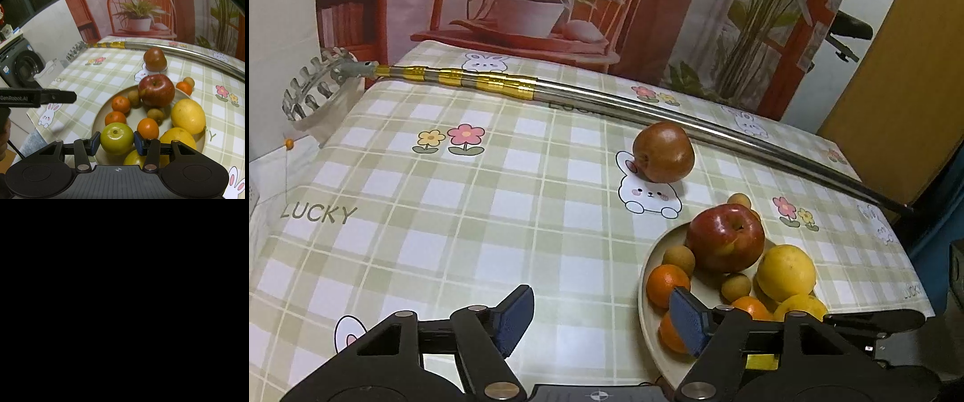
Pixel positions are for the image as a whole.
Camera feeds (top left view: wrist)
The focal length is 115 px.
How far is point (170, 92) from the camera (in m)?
0.172
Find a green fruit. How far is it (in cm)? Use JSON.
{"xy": [117, 140], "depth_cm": 12.2}
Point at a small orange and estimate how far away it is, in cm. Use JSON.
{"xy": [148, 128], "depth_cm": 16.2}
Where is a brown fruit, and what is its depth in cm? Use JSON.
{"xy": [155, 59], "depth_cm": 25.0}
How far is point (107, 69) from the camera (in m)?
0.352
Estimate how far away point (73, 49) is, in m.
0.623
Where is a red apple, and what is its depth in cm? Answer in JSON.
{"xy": [156, 91], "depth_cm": 17.5}
